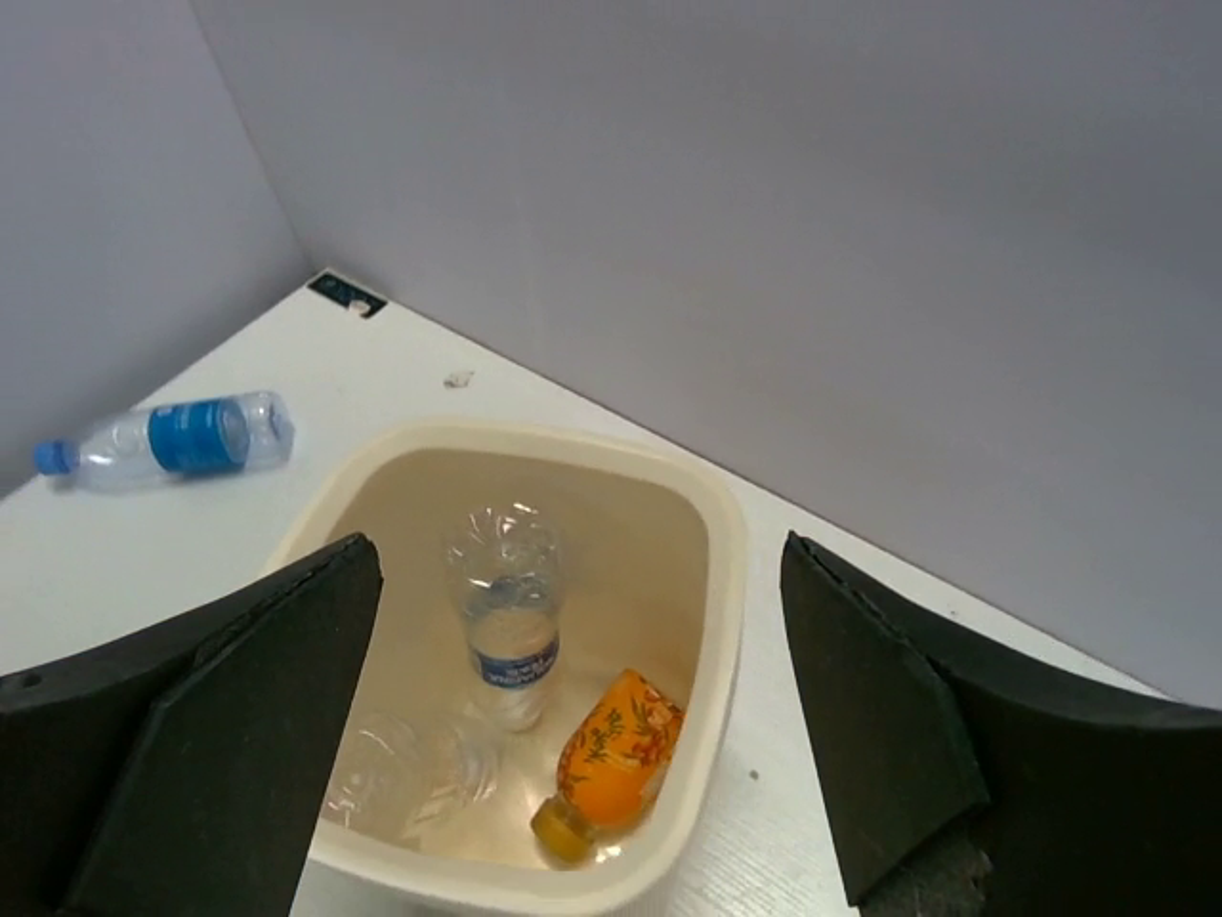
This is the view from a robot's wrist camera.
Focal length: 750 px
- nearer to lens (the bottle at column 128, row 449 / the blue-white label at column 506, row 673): The blue-white label
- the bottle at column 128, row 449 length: 23.1 cm
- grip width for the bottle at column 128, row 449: 6.6 cm
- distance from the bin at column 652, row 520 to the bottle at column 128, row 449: 56.3 cm
